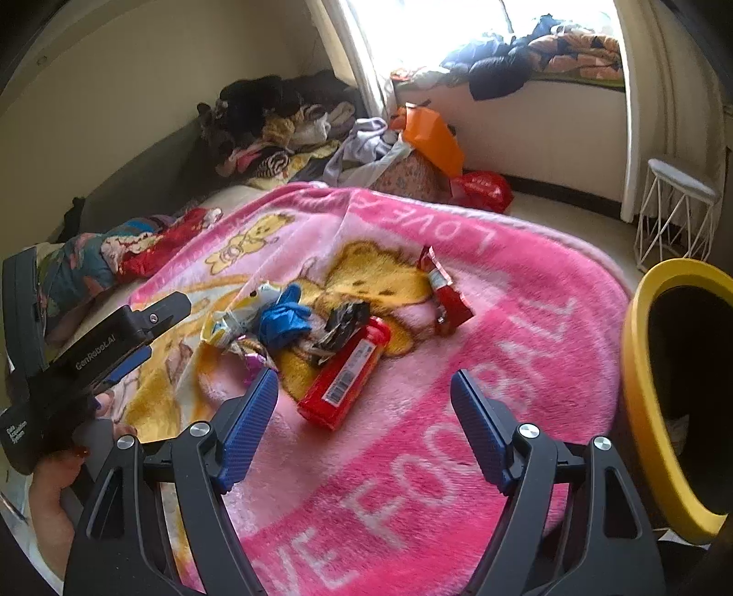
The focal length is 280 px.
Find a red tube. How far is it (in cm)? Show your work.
Location: (348, 374)
Endpoints: (330, 359), (364, 384)
Span in the image = √((364 − 330)² + (384 − 359)²) = 42 px
Actual span ≈ 3.0 cm
Distance = focal length × actual span / span in the image = 280 × 3.0 / 42 = 20.0 cm
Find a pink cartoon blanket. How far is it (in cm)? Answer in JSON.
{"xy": [527, 321], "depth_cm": 20.5}
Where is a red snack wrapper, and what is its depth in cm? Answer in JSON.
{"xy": [442, 291], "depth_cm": 22.8}
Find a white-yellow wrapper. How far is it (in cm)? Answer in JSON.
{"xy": [229, 323], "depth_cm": 27.5}
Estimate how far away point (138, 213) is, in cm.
143.0
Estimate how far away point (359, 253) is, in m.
0.34
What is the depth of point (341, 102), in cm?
146.7
